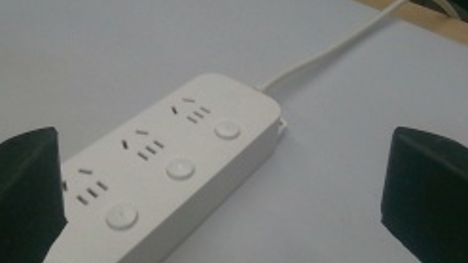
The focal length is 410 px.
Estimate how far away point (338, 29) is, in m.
0.41
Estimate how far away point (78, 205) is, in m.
0.20
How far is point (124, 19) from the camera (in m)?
0.42
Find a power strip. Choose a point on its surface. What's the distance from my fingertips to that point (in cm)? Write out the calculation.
Where the fingertips would meet: at (210, 146), depth ≈ 11.2 cm
Power strip: at (156, 171), depth ≈ 22.2 cm
Ahead = object depth − fingertip depth = 22.2 − 11.2 = 11.0 cm
Right of the fingertips ≈ -2.0 cm
Down from the fingertips ≈ 2.0 cm
Distance = √(ahead² + right² + down²) = √(11.0² + (-2.0)² + 2.0²) = 11.4 cm
